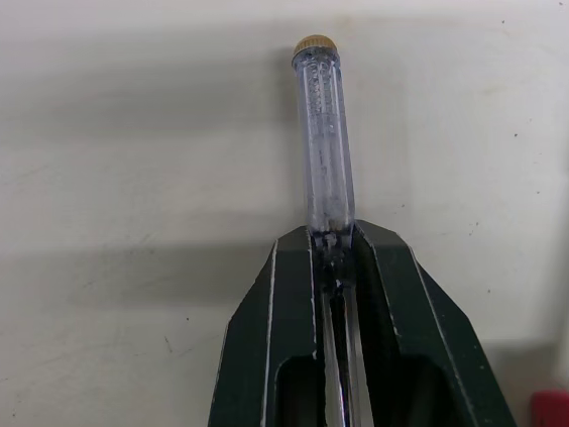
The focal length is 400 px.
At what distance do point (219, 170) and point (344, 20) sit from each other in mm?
55

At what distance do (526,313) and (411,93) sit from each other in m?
0.065

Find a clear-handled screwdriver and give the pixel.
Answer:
[322, 134]

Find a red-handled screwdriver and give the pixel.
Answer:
(568, 425)

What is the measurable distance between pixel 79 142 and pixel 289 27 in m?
0.067

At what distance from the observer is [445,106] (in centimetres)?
10.8

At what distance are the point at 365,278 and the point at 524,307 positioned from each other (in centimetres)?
5.2

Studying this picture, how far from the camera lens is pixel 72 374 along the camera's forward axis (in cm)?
10.0

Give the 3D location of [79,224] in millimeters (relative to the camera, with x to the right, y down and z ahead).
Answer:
(-56, 3, 109)

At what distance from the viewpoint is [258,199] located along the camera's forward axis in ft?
0.349

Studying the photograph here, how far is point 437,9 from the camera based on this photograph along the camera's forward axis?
112mm

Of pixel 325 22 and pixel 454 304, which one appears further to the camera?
pixel 325 22

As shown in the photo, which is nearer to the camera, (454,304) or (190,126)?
(454,304)

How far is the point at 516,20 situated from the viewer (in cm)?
11.1

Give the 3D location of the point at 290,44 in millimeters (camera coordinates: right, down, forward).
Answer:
(1, -47, 110)

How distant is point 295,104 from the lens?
4.25 inches

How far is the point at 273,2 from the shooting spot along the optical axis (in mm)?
112

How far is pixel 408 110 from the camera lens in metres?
0.108

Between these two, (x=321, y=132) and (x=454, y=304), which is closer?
(x=454, y=304)
